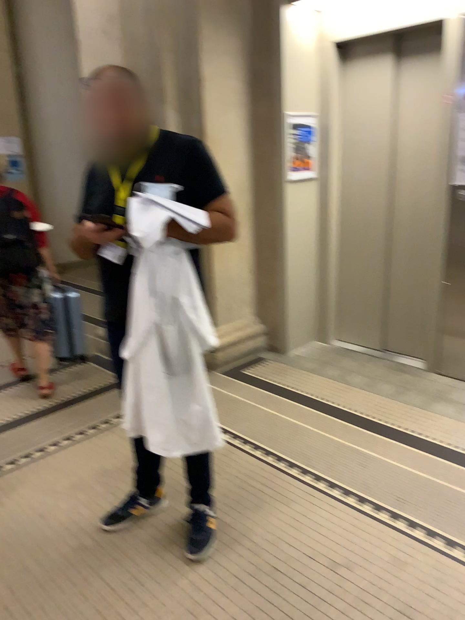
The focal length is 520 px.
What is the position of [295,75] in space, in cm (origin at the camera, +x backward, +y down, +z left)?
(-358, -162, -43)

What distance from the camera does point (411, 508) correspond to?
2.22 m

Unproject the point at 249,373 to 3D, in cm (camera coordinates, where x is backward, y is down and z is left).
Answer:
(-372, 47, -12)

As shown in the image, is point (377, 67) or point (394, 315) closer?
point (377, 67)

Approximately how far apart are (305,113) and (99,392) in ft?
7.91

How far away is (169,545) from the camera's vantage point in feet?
6.77

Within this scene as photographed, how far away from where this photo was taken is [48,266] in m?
3.47

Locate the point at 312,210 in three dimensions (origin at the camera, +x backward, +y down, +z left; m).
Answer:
(-3.86, -0.73, -0.59)

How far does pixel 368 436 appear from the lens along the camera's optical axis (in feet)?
9.22

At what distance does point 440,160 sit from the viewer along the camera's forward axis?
3.33m

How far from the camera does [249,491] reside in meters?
2.38

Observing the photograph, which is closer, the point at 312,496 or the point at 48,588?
the point at 48,588

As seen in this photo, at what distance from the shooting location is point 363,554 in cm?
198

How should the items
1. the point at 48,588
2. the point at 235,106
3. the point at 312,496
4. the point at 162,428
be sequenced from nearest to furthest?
the point at 162,428
the point at 48,588
the point at 312,496
the point at 235,106

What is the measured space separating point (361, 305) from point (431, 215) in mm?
880

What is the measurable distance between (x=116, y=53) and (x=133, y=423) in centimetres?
260

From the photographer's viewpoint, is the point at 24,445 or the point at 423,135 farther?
the point at 423,135

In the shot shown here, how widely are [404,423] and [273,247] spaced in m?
1.58

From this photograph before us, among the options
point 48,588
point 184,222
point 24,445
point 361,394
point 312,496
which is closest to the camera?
point 184,222

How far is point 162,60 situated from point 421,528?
2980 millimetres

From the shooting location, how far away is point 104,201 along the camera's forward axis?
6.06 feet

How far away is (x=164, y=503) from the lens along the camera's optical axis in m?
2.28

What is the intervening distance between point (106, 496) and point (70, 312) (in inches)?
58.5
